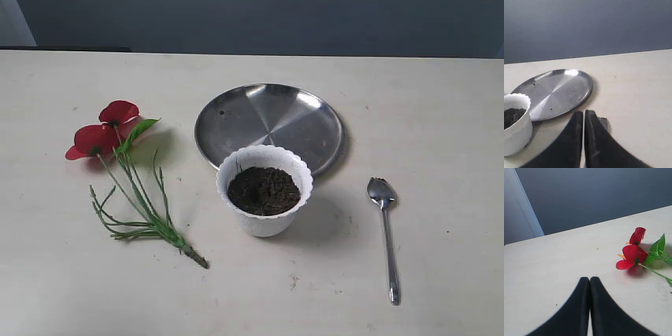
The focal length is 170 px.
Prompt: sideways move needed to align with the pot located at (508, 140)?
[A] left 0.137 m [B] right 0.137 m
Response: A

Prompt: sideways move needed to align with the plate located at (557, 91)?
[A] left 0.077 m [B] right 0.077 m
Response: A

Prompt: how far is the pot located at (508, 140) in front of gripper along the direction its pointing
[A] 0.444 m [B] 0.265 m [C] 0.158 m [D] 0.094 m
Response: C

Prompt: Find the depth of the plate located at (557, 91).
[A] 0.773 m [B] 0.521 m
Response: B

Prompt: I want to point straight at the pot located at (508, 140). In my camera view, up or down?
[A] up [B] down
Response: B

